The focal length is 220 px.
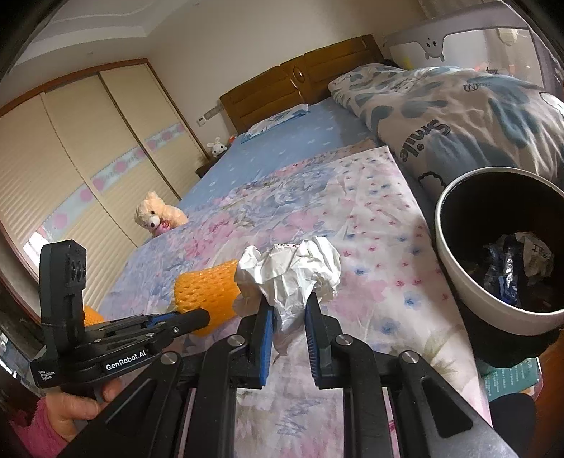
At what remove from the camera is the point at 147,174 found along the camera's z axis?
5.928 feet

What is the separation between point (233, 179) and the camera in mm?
1054

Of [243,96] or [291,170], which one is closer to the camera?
[291,170]

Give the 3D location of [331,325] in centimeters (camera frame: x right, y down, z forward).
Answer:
(2.1, 4.1, 8.6)

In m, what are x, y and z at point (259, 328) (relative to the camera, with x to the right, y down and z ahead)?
(-0.009, 0.040, 0.082)

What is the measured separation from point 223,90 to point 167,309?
2.551 metres

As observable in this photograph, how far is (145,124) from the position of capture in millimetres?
1831

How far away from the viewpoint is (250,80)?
1.979 metres

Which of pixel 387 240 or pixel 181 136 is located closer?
pixel 387 240

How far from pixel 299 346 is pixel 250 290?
0.292ft

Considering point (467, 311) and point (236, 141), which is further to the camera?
point (236, 141)

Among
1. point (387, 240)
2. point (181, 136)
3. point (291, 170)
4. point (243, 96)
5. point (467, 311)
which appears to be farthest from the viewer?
point (181, 136)

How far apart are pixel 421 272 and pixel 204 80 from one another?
9.223 ft

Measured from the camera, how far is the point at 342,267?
0.211 metres

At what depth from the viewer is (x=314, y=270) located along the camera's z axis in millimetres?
115

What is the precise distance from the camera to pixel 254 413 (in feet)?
0.427

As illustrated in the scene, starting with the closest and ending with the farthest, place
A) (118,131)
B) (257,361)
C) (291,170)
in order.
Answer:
(257,361), (291,170), (118,131)

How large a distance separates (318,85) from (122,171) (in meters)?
2.047

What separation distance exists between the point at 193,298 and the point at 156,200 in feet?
2.077

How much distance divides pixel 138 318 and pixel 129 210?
179.5 cm

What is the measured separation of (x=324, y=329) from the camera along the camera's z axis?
0.081m

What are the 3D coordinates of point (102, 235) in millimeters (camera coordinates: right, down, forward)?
(-1348, 29, 1243)

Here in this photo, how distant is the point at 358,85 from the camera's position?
1.358 metres
